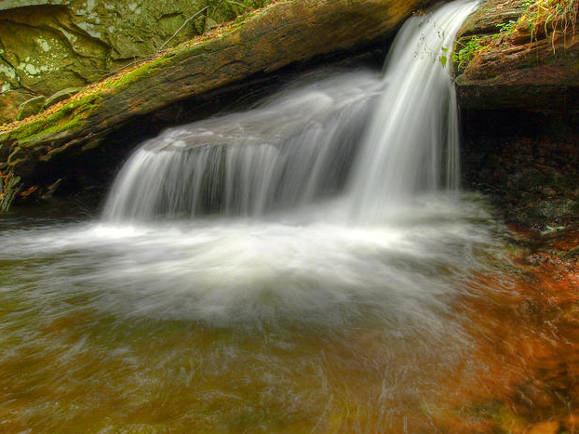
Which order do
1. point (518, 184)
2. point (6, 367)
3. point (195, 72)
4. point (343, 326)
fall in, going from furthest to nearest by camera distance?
point (195, 72), point (518, 184), point (343, 326), point (6, 367)

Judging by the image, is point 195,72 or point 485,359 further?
point 195,72

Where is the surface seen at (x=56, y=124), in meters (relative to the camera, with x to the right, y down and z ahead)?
(-3.34, -1.33, 5.92)

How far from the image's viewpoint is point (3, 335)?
8.72 feet

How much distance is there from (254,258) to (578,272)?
2762 mm

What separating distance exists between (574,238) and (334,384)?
285cm

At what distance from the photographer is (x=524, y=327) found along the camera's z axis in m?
2.57

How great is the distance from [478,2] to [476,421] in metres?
6.33

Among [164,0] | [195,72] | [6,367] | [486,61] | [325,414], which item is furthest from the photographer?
[164,0]

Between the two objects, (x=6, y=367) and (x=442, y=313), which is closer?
(x=6, y=367)

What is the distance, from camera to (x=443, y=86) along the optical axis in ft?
17.7

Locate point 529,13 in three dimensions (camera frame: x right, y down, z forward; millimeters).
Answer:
(2072, -1764, 3490)

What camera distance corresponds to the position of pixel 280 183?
5.80 metres

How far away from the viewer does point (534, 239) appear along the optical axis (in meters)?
3.92

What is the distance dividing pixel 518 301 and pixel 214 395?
85.1 inches

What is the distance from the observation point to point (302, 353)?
2445 millimetres

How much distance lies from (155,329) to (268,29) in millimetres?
4790

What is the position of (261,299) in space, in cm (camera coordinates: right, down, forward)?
(-22, 63, 320)

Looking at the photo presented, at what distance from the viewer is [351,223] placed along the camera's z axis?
5272mm

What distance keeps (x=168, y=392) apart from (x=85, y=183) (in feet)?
20.3

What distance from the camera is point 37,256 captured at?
449cm

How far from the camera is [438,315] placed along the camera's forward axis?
2.88m

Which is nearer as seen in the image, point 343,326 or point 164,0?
point 343,326
